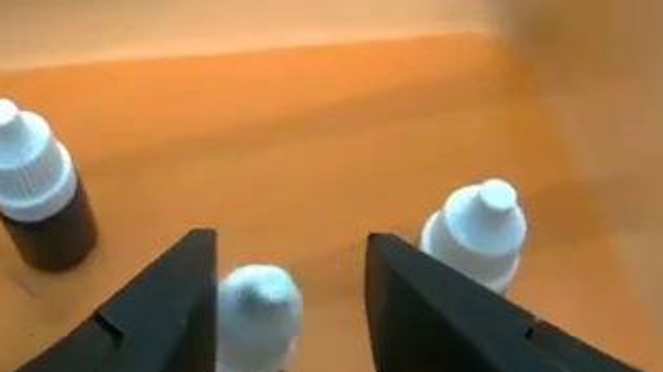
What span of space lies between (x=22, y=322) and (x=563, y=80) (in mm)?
151

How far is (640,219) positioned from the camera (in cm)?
17.2

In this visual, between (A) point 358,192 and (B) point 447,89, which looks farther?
(B) point 447,89

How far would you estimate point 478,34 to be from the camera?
0.683 ft

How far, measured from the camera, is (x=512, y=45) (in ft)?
0.68

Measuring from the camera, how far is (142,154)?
0.562 ft

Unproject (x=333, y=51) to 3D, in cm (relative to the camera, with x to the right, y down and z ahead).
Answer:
(0.0, -3.9, 19.9)

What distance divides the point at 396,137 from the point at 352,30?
3.8cm

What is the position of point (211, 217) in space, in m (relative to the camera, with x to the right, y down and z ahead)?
(-0.029, 0.008, 0.164)

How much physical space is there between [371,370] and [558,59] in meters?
0.10

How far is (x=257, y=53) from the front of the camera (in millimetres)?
195

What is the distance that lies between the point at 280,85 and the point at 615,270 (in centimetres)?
9.5

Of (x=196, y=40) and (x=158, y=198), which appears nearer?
(x=158, y=198)

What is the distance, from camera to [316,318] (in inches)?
6.05

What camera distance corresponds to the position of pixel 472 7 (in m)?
0.20

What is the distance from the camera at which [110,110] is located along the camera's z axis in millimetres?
178

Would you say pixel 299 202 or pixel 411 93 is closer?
pixel 299 202

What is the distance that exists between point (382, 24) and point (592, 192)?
73mm

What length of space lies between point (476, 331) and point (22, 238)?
10.3cm

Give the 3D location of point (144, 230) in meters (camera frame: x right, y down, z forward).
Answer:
(-0.045, 0.011, 0.160)

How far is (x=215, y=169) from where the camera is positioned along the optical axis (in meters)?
0.17
